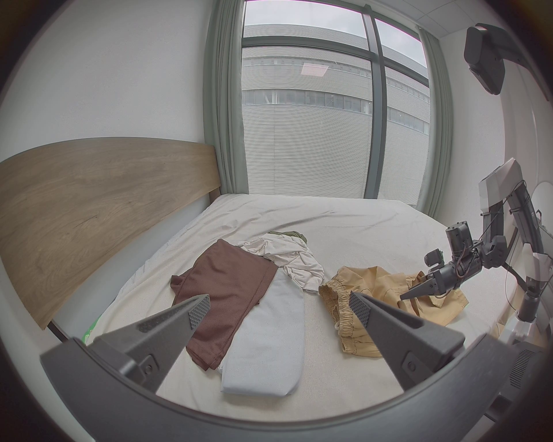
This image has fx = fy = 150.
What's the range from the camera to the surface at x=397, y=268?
About 46.3 cm
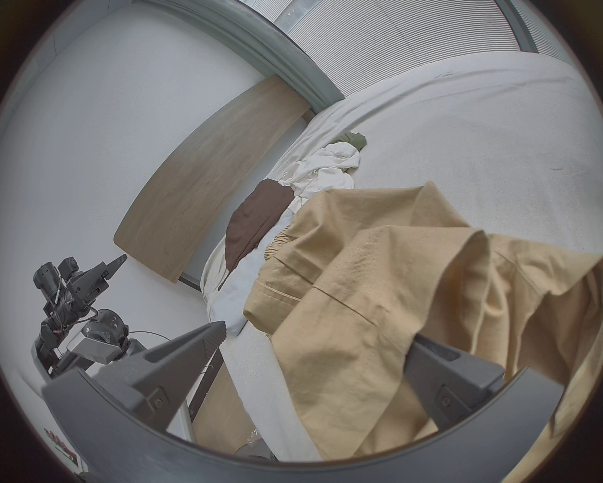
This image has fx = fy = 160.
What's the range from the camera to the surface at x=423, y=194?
About 10.9 cm
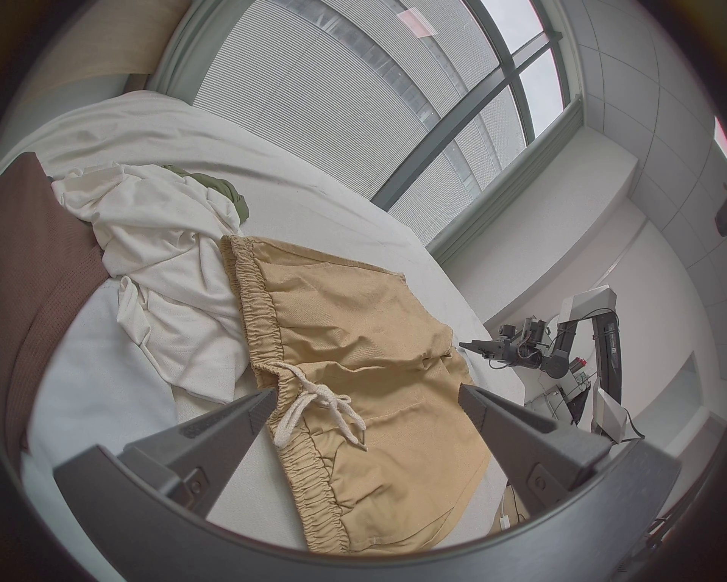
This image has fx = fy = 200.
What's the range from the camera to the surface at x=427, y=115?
About 104.3 cm
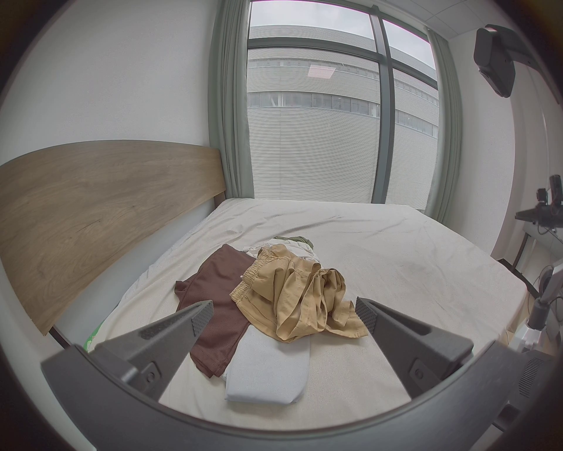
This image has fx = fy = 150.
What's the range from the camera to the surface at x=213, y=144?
About 120.0 cm
